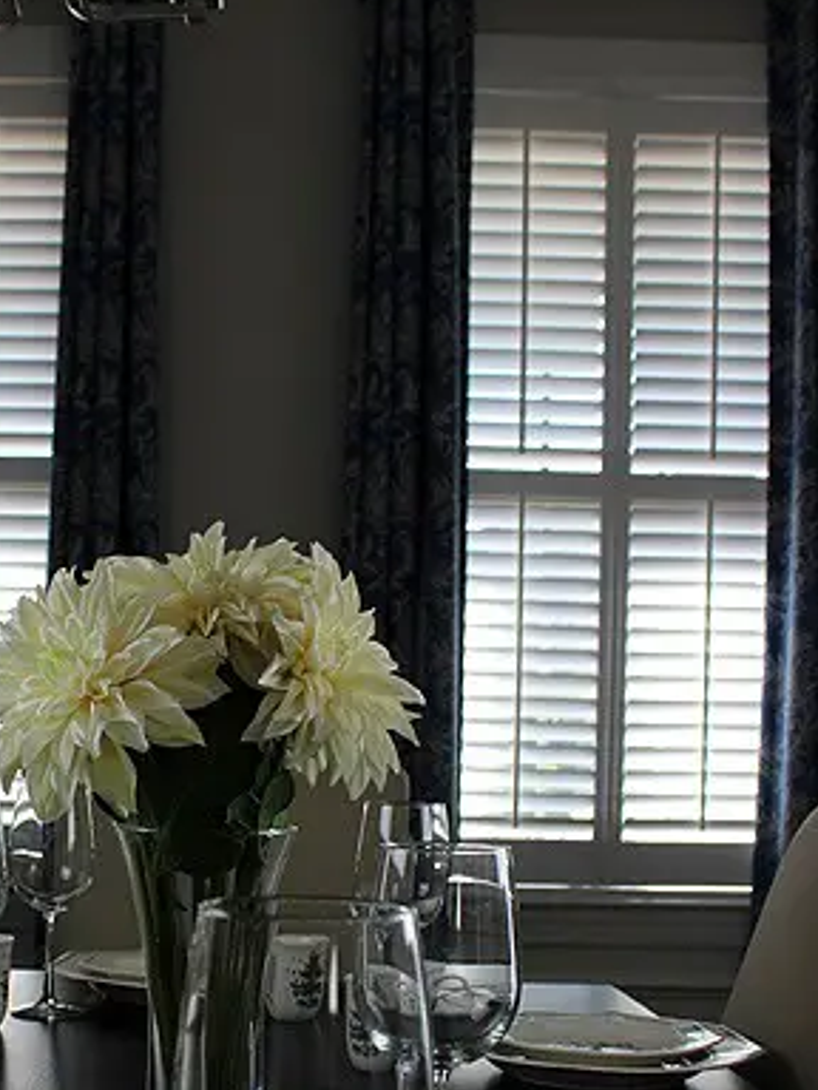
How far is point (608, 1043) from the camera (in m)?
1.610
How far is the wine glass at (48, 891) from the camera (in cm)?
170.7
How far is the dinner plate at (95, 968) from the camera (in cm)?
195.2
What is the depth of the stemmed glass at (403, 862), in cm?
112.4
